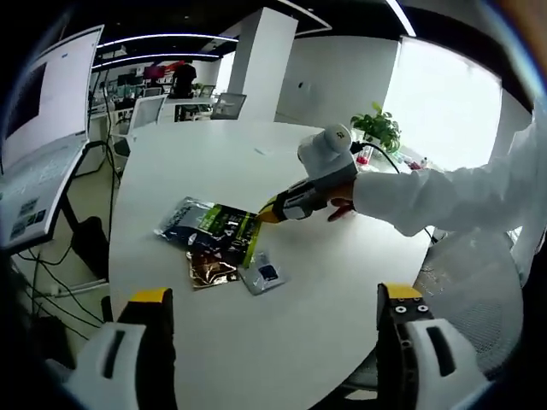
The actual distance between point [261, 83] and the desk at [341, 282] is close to 307.1 centimeters.
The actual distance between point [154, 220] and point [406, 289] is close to 34.1 centimeters.
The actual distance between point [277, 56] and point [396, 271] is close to 325.8 centimeters.
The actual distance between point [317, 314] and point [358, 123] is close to 120.7 centimeters.
